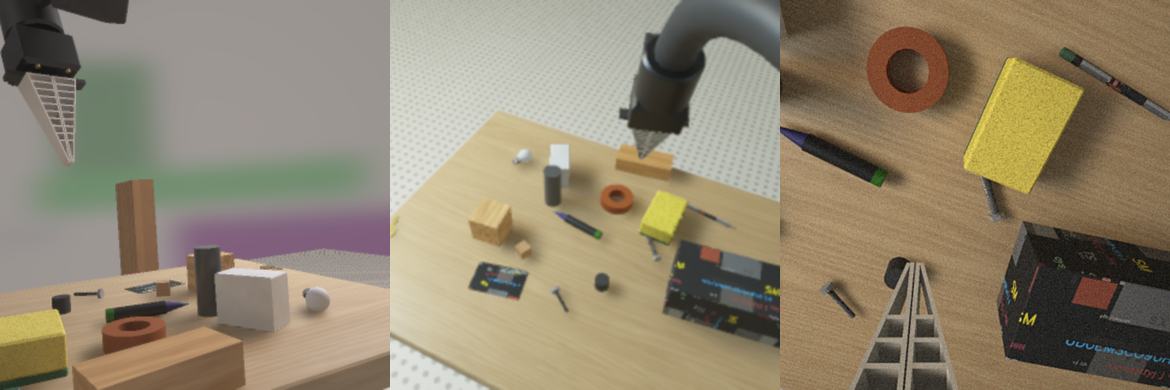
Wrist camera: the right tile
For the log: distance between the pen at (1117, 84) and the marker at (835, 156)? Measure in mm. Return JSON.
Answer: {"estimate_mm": 231}
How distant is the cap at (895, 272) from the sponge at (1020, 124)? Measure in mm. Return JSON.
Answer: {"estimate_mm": 173}
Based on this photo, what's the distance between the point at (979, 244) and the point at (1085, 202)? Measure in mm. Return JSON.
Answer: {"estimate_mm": 104}
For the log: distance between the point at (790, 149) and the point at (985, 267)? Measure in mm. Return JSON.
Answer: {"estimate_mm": 209}
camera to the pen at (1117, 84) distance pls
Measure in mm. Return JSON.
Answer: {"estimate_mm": 289}
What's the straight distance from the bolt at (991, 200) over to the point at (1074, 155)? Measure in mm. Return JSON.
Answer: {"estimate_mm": 81}
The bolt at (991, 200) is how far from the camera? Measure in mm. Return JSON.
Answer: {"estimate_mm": 319}
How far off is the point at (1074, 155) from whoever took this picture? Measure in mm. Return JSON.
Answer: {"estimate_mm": 317}
